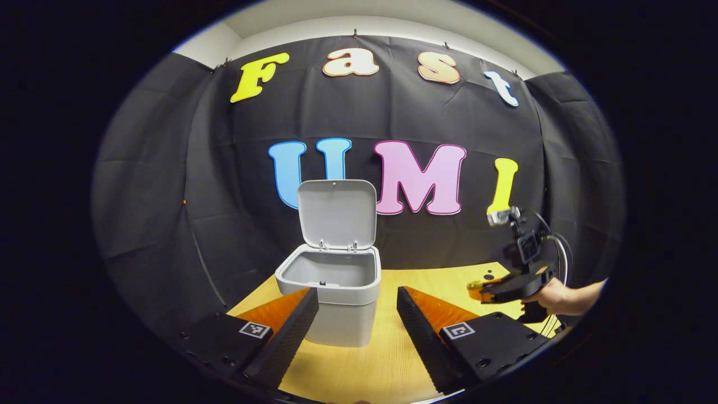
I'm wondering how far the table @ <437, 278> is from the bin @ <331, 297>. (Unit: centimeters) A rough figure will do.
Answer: ~62cm.
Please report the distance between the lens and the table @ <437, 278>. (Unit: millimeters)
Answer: ~702mm.
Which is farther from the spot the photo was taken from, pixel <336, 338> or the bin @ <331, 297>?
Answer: Pixel <336, 338>.
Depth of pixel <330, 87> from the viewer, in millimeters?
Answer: ~553mm.
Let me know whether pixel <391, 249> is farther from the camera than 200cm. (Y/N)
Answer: N.
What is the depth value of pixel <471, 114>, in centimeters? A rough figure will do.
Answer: ~53cm.
